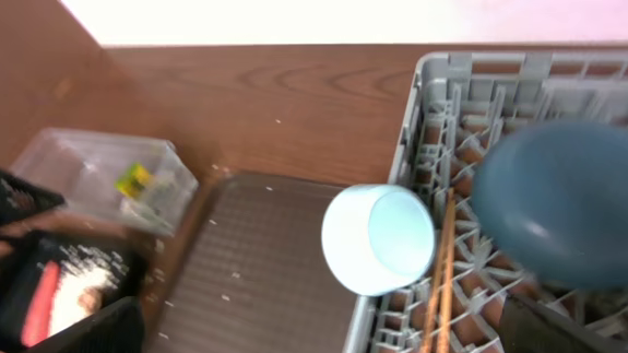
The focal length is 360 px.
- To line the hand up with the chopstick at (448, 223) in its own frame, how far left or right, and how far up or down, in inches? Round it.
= right 6; down 6
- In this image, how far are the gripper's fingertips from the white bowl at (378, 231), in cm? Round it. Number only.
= 24
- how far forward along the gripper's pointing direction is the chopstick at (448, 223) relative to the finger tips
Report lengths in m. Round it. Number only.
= 0.33
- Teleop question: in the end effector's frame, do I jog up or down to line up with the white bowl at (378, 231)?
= down
